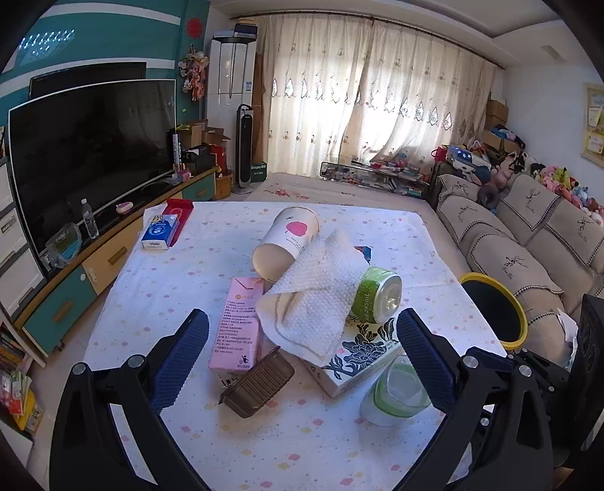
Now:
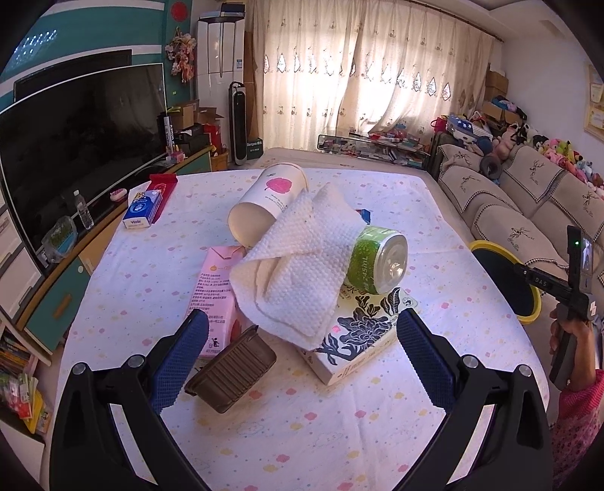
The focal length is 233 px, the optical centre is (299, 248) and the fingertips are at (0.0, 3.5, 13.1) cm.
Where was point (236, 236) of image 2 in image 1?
[258, 270]
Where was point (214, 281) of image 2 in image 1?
[240, 308]
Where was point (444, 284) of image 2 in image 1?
[434, 314]
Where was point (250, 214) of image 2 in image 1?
[272, 253]
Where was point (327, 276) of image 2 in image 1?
[336, 308]
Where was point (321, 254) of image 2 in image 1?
[332, 290]
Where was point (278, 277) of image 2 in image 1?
[295, 307]
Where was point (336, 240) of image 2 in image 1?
[344, 278]
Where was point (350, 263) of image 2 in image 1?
[354, 298]
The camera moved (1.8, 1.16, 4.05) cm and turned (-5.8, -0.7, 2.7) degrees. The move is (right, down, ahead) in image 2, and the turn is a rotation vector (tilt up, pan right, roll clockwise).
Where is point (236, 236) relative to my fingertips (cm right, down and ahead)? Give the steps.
Same point in image 1: (258, 270)
Lens distortion: small
Without the rotation = (258, 270) rotated by (5.8, 0.7, -2.7) degrees = (262, 248)
Shift in x = 262 - 236 = 26 px
Pixels from centre = 262 - 299 = -37 px
Depth = (focal length * move right - pixels from centre * move ahead) / shift = (233 * 1.8 - (-37) * 4.05) / 26 = (419.4 - (-149.85)) / 26 = 569.25 / 26 = 21.9 cm
Right of the camera ≈ -6.1 cm
Down from the camera ≈ -1.2 cm
Offset = (right, down, depth) - fingertips = (-6.1, -1.2, 21.9) - (0.0, 3.5, 13.1) = (-6.1, -4.7, 8.8) cm
Between the fingers? no
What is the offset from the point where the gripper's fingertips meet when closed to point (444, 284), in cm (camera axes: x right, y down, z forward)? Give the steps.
Same point in image 1: (434, 314)
Lens distortion: too large to triangulate
Depth by eye ≈ 26.0 cm
Right of the camera ≈ 19.0 cm
Down from the camera ≈ 4.7 cm
Offset = (right, down, depth) - fingertips = (19.0, 4.7, 26.0) - (0.0, 3.5, 13.1) = (19.0, 1.2, 12.9) cm
Between the fingers? no
